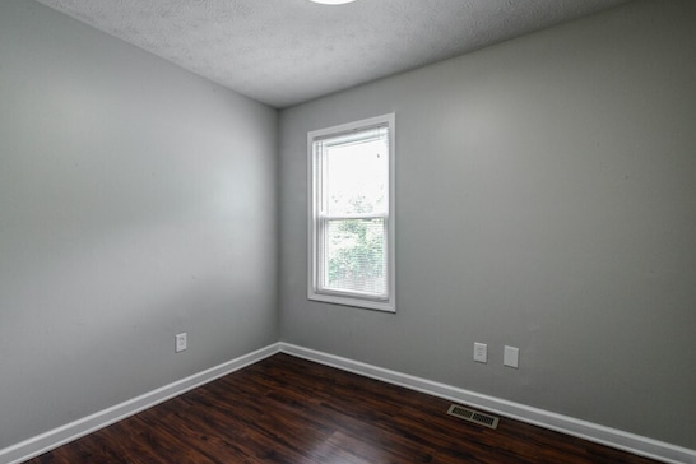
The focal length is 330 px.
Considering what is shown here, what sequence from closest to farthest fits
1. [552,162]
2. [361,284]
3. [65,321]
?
[65,321], [552,162], [361,284]

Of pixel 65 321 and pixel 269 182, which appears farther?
pixel 269 182

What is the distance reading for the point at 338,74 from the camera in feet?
8.97

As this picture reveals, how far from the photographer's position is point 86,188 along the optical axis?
6.39ft

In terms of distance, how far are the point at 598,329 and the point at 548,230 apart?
63 centimetres

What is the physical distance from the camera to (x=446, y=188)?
8.34 ft

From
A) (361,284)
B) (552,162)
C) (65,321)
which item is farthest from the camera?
(361,284)

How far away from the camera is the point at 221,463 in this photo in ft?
5.61

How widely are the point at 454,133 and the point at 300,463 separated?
2.33 meters

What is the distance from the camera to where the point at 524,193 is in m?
2.27

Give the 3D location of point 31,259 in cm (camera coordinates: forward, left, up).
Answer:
(172, 174, -15)

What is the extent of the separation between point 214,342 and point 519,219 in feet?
8.24

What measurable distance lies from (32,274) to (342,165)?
7.67 ft

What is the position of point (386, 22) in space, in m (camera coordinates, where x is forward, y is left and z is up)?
(2.08, -0.23, 1.27)

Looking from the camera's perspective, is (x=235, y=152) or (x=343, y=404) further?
(x=235, y=152)

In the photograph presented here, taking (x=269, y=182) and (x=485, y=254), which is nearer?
(x=485, y=254)

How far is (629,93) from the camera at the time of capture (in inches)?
78.4

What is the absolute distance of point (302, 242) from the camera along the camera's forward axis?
3.26m

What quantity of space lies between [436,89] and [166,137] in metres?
2.05

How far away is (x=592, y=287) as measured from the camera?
207 cm

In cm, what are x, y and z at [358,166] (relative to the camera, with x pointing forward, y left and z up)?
(301, -8, 58)

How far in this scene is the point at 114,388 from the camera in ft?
6.77

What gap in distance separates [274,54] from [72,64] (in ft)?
4.08
